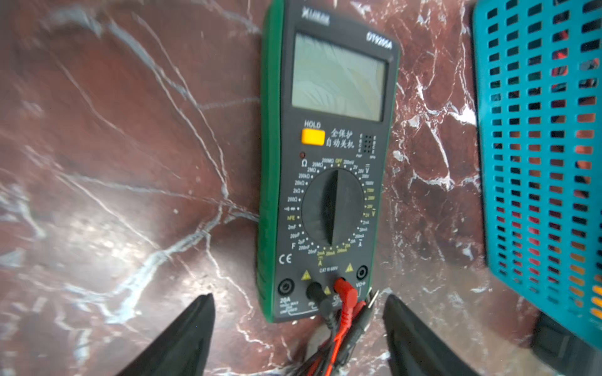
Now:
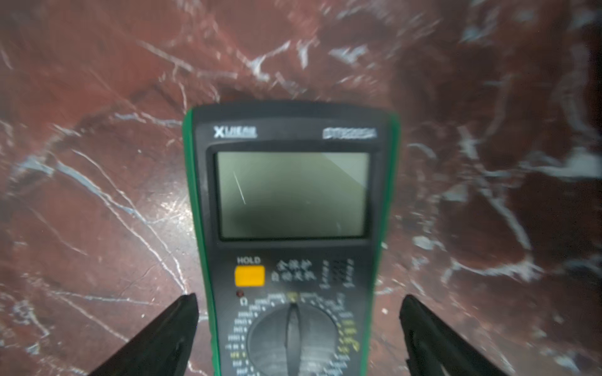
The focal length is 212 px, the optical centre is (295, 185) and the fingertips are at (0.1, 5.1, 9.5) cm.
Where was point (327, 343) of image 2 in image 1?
[357, 208]
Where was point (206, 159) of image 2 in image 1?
[292, 32]
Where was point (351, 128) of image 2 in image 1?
[380, 37]
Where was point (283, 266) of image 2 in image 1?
[335, 134]
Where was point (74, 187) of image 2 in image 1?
[124, 54]
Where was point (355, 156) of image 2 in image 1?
[378, 63]
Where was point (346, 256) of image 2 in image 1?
[372, 133]
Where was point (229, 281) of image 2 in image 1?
[295, 142]
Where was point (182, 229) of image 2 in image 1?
[231, 119]
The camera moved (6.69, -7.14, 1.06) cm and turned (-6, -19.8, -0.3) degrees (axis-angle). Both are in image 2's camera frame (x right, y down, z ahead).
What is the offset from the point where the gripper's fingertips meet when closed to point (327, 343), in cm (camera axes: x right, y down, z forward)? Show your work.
In image 1: (357, 208)
Lens distortion: small
With the camera's turn undone = (357, 208) rotated by (6, 19.8, 0.3) degrees = (449, 188)
Shift in y = 188 − 343 = -155 px
Pixels from centre = 188 − 185 = 3 px
Depth = (focal length × move down − pixels from centre × move ahead) / shift = (212 × (-7.14) − 3 × 1.06) / (-155) = (-1513.68 − 3.18) / (-155) = -1516.86 / (-155) = 9.8 cm
Right of the camera ≈ 1.5 cm
Down from the camera ≈ 6.8 cm
From the fingertips = (right, down, depth) − fingertips = (1.5, 6.8, 9.8) − (0.1, 5.1, 9.5) = (1.4, 1.7, 0.3) cm
Would the fingertips close on that exact spot? maybe
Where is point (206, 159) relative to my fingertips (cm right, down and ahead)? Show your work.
In image 1: (292, 32)
Lens distortion: small
With the camera's turn undone = (292, 32) rotated by (6, 19.8, 0.3) degrees = (372, -16)
Shift in y = -16 − 159 = -175 px
Pixels from centre = -16 − 185 = -201 px
Depth = (focal length × move down − pixels from centre × move ahead) / shift = (212 × (-7.14) − (-201) × 1.06) / (-175) = (-1513.68 − (-213.06)) / (-175) = -1300.62 / (-175) = 7.4 cm
Right of the camera = (x − centre x) × depth / focal length = (206 − 295) × 7.4 / 212 = -3.1 cm
Down from the camera = (y − centre y) × depth / focal length = (159 − 185) × 7.4 / 212 = -0.9 cm
From the fingertips = (right, down, depth) − fingertips = (-3.1, -0.9, 7.4) − (0.1, 5.1, 9.5) = (-3.2, -6.0, -2.1) cm
Would the fingertips close on that exact spot? no
